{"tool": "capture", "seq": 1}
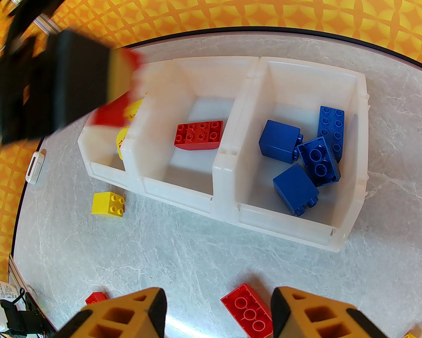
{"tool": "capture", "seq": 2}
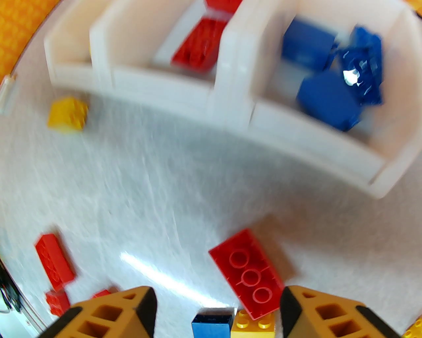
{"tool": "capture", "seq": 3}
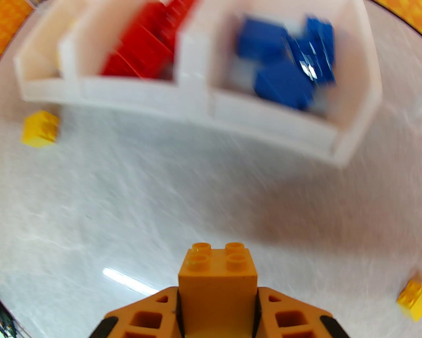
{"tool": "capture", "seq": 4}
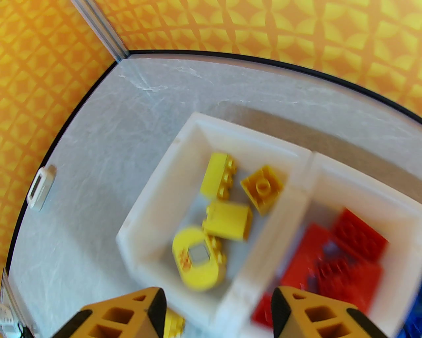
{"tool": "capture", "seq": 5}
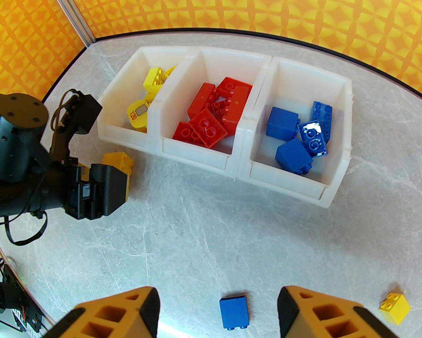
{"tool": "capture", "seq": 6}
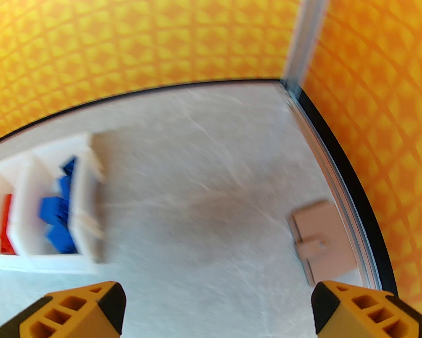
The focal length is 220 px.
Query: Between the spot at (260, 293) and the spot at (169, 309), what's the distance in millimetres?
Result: 112
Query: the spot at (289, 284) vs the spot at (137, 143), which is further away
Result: spot at (137, 143)
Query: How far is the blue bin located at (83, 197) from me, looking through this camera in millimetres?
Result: 228
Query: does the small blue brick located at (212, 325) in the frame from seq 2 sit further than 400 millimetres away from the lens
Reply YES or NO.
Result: NO
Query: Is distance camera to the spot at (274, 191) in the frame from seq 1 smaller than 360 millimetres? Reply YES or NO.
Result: YES
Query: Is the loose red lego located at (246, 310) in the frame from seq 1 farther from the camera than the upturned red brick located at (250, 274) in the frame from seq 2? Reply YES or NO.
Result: YES
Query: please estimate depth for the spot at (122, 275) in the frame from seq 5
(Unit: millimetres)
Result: 277
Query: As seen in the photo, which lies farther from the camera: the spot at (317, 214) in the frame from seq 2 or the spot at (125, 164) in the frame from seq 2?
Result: spot at (125, 164) in the frame from seq 2
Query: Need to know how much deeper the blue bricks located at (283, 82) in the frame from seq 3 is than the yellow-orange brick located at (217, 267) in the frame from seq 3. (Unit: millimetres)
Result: 59
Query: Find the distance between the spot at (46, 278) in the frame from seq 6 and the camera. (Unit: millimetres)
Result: 226
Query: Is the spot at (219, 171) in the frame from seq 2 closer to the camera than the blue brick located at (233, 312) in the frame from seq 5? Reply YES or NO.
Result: YES
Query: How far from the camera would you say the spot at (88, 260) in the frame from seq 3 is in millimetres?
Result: 183
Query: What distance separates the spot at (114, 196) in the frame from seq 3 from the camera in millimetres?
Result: 186
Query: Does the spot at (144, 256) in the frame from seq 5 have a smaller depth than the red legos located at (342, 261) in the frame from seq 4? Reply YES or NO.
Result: NO
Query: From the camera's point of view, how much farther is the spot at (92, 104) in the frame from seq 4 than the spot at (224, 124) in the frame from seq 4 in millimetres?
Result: 232
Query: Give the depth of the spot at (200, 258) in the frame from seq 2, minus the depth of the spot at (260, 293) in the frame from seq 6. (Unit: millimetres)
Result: -73
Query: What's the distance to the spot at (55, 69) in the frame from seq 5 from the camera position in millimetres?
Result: 509
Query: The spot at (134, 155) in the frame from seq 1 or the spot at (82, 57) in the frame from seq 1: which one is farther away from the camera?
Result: spot at (134, 155) in the frame from seq 1
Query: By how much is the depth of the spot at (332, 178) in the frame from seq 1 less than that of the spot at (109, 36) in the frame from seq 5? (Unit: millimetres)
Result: 360
